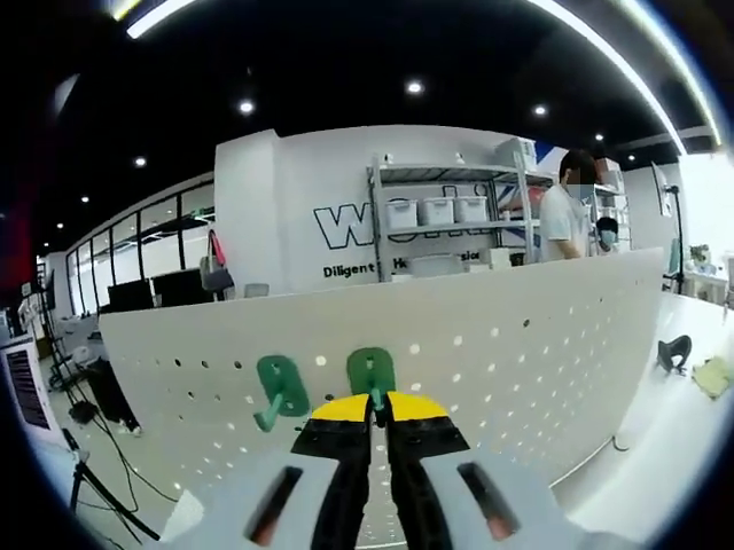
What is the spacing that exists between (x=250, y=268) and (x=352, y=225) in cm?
113.7

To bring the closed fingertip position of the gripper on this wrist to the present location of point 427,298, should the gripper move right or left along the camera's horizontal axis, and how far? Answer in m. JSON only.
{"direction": "right", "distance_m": 0.031}

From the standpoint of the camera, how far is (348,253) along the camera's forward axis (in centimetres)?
252.0

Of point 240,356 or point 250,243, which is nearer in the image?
point 240,356

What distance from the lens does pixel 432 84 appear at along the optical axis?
1888mm

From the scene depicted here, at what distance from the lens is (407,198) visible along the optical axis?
8.220 feet

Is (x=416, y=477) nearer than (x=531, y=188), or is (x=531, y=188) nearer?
(x=416, y=477)

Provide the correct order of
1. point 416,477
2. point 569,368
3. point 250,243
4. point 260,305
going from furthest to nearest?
point 250,243, point 569,368, point 260,305, point 416,477

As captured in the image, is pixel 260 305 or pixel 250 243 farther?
pixel 250 243

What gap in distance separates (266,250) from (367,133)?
1.678 metres

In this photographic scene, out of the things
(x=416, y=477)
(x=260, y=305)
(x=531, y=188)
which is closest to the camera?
(x=416, y=477)

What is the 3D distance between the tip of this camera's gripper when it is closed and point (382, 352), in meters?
0.015

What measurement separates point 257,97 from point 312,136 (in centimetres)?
81.3

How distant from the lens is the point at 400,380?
5.21 inches

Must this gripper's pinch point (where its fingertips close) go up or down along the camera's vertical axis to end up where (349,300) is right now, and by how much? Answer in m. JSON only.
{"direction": "up", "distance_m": 0.040}

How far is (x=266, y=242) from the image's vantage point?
2.168 m

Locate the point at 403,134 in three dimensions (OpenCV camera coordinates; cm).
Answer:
(34.8, -167.2, 239.7)

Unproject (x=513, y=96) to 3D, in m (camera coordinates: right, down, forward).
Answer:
(1.673, -2.192, 1.883)

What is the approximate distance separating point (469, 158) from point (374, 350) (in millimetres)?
3043

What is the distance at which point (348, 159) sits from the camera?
2.379 metres

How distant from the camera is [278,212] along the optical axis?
2.233 m

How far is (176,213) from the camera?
2.627 metres

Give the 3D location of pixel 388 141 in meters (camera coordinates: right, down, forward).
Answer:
(0.174, -1.560, 2.392)

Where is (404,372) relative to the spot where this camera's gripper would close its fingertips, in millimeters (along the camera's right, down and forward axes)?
(21, 2, 7)

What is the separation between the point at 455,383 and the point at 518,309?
6.1 cm

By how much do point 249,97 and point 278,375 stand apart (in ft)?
9.323

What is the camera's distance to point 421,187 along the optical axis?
8.205 feet
